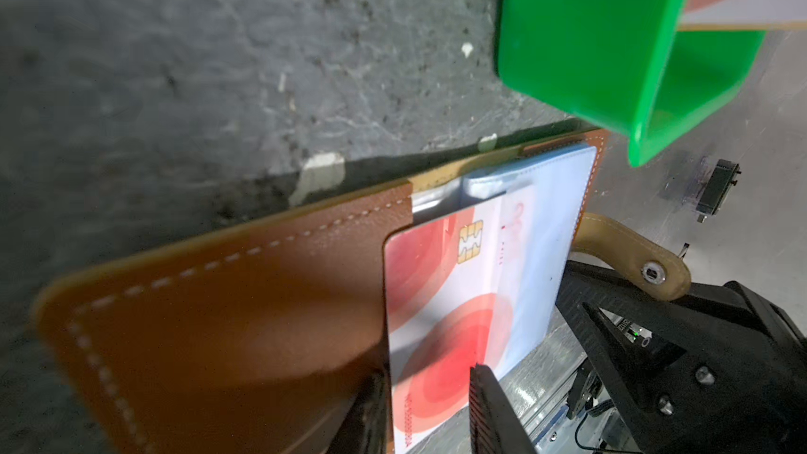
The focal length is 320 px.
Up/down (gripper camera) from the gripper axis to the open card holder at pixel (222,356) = Up.
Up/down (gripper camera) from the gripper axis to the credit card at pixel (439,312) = Up.
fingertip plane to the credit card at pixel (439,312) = 0.9 centimeters.
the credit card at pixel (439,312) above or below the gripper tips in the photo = Above.
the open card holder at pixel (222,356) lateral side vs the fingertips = Left.
